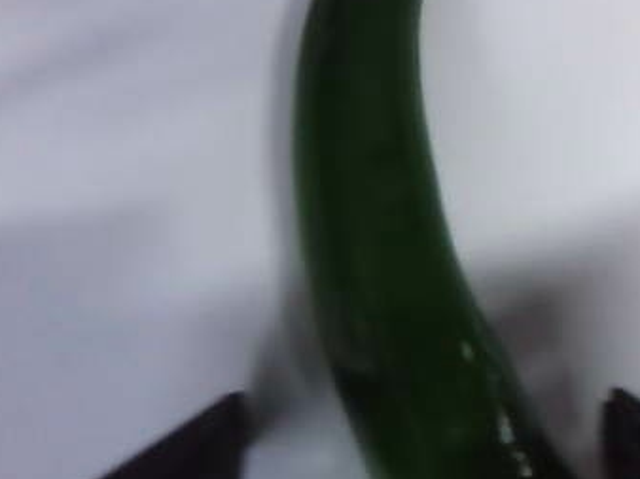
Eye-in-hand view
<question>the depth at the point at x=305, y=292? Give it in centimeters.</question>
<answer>roughly 14.8 centimeters</answer>
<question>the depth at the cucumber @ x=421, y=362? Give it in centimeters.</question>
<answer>roughly 11.8 centimeters</answer>
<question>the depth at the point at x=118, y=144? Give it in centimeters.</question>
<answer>roughly 15.0 centimeters</answer>
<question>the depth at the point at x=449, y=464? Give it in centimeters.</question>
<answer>roughly 11.5 centimeters</answer>
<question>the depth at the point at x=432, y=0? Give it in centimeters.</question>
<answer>roughly 15.1 centimeters</answer>
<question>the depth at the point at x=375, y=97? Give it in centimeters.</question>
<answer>roughly 12.7 centimeters</answer>
